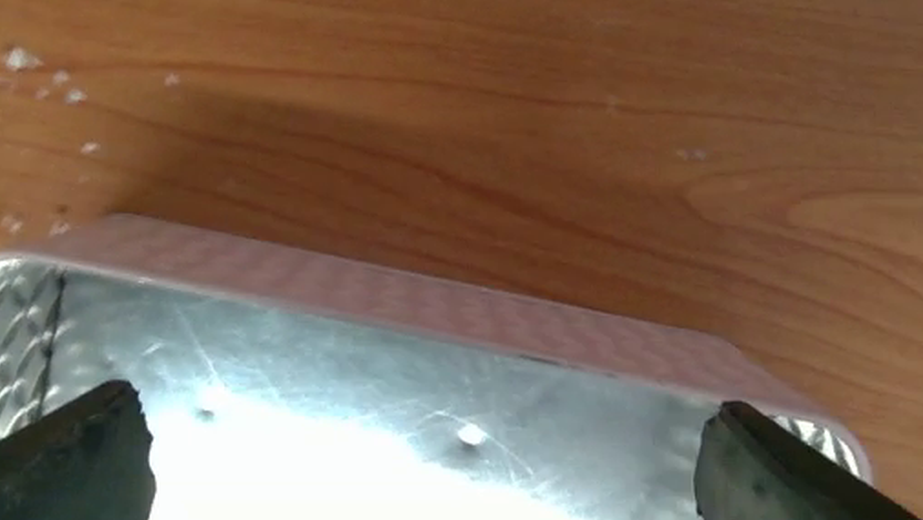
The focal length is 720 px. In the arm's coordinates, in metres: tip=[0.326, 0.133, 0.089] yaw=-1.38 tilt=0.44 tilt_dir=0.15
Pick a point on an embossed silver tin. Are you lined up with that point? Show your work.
Embossed silver tin: at (394, 446)
Spot straight below the gripper: (428, 333)
Offset right in the image ~ -0.009 m
Offset up in the image ~ -0.036 m
Image right, in the arm's axes = (cos(yaw), sin(yaw)) = (cos(-1.38), sin(-1.38)) = (0.190, -0.982)
Image up, in the arm's axes = (-sin(yaw), cos(yaw)) = (0.982, 0.190)
Move = offset right * image right + offset up * image up = -0.009 * (0.190, -0.982) + (-0.036) * (0.982, 0.190) = (-0.037, 0.002) m
Target = tip + move = (0.326, 0.133) + (-0.037, 0.002) = (0.289, 0.135) m
Length of the move = sqrt((-0.037)**2 + 0.002**2) = 0.037 m
Lined up (within 0.02 m)? 0.037 >= 0.02, so no
